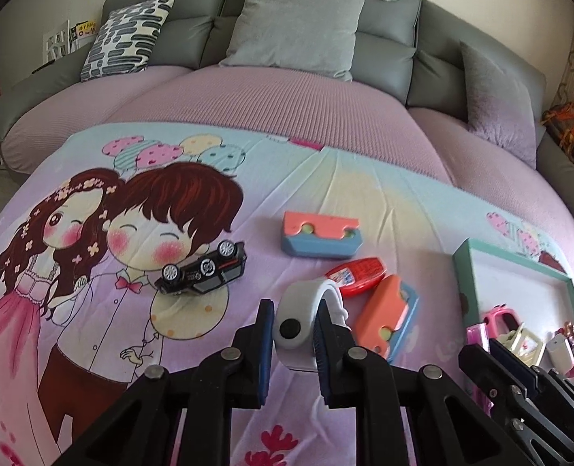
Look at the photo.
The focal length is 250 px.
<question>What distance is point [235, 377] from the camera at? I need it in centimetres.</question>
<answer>Around 6.9 cm</answer>
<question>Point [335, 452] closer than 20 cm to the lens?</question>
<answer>Yep</answer>
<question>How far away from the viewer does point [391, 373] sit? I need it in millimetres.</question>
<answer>Around 63 mm</answer>
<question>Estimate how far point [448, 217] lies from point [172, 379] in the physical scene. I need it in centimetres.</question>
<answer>Around 33.2 cm</answer>
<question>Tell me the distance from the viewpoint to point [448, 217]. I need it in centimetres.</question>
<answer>Around 27.5 cm</answer>
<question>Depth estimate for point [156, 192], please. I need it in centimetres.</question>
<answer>Around 23.4 cm</answer>
